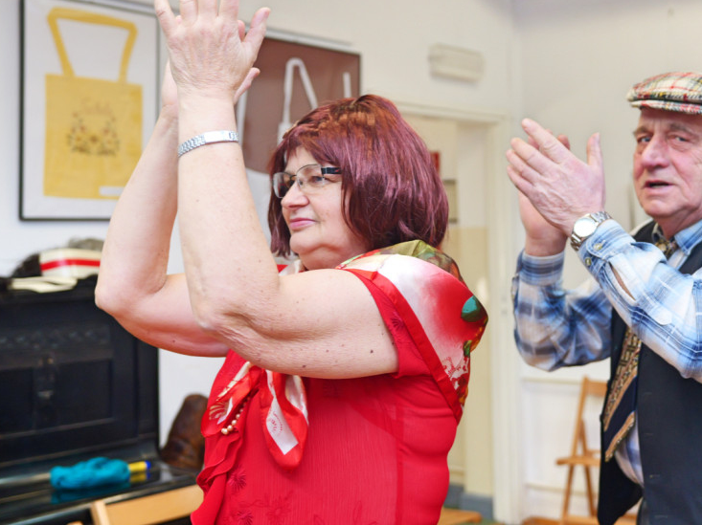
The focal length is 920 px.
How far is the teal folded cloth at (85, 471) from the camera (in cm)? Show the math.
Edge pixels: (49, 478), (129, 468)
True size ≈ 24.9 cm
Apparent size = √((129 - 49)² + (478 - 468)²) = 81 px
Depth = focal length × true size / apparent size = 920 × 24.9 / 81 = 282.8 cm
